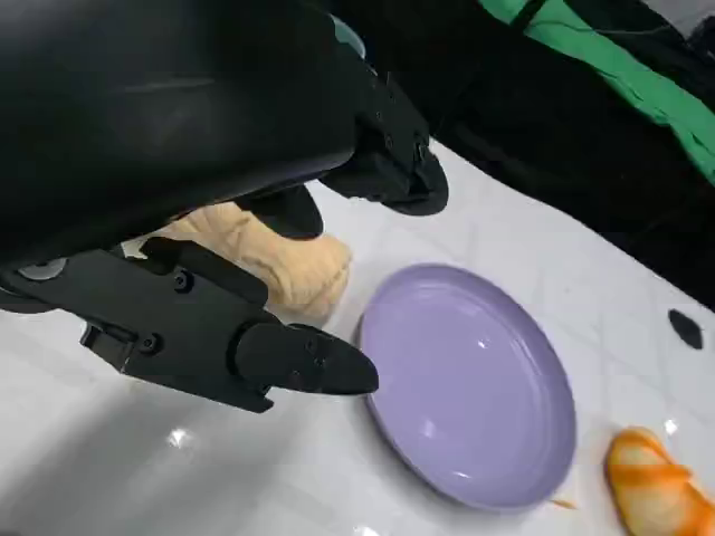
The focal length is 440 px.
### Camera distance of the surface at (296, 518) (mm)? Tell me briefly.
The depth of the surface at (296, 518) is 247 millimeters.

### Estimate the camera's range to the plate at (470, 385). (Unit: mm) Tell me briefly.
The distance between the lens and the plate at (470, 385) is 349 millimeters.

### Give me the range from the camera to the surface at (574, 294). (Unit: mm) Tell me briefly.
The surface at (574, 294) lies at roughly 491 millimeters from the camera.

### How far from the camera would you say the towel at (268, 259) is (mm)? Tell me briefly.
The z-distance from the camera to the towel at (268, 259) is 287 millimeters.

